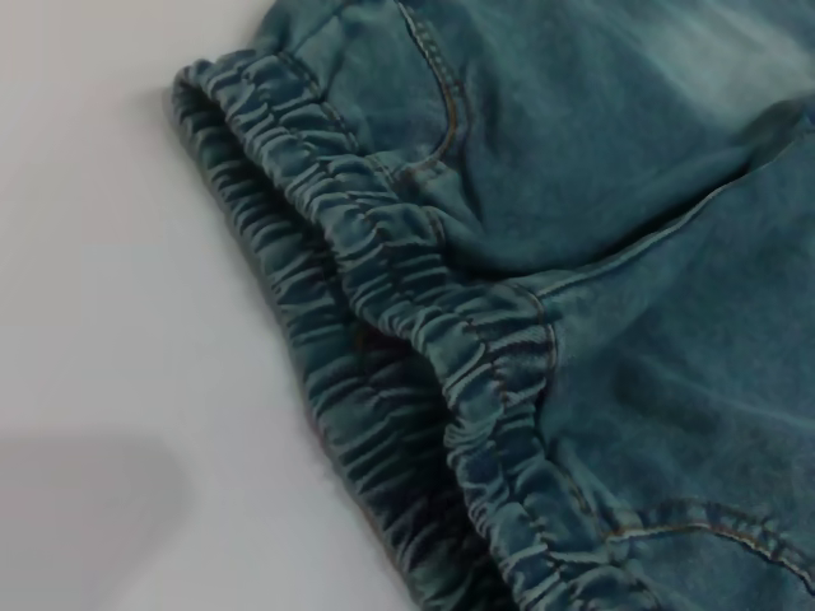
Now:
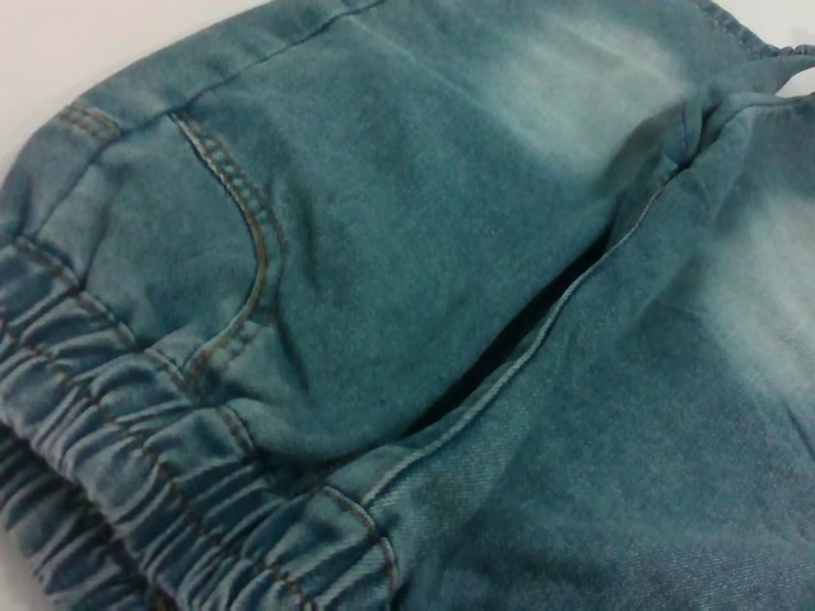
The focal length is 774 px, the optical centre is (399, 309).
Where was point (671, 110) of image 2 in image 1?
[807, 96]
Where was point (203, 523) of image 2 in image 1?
[400, 284]
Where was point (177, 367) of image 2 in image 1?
[389, 172]
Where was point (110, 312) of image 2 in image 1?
[342, 122]
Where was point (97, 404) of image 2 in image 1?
[333, 177]
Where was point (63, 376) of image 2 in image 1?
[308, 153]
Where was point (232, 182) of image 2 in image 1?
[434, 59]
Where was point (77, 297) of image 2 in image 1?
[320, 104]
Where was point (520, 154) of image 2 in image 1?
[671, 97]
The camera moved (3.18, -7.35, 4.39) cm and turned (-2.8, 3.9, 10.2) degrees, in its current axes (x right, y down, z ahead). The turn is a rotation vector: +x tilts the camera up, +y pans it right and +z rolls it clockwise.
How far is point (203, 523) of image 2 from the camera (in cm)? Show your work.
Same point in image 1: (400, 284)
Lens distortion: small
Without the rotation = (400, 284) rotated by (2.8, -3.9, -10.2) degrees = (340, 251)
Parallax in y = 251 - 523 = -272 px
Pixels from centre = 251 - 309 = -58 px
Depth = (focal length × move down - pixels from centre × move ahead) / parallax = (774 × (-7.35) - (-58) × 4.39) / (-272) = (-5688.9 - (-254.62)) / (-272) = -5434.28 / (-272) = 20.0 cm
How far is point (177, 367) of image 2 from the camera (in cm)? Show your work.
Same point in image 1: (389, 172)
Lens distortion: small
Without the rotation = (389, 172) rotated by (2.8, -3.9, -10.2) degrees = (308, 141)
Parallax in y = 141 - 367 = -226 px
Pixels from centre = 141 - 309 = -168 px
Depth = (focal length × move down - pixels from centre × move ahead) / parallax = (774 × (-7.35) - (-168) × 4.39) / (-226) = (-5688.9 - (-737.52)) / (-226) = -4951.38 / (-226) = 21.9 cm
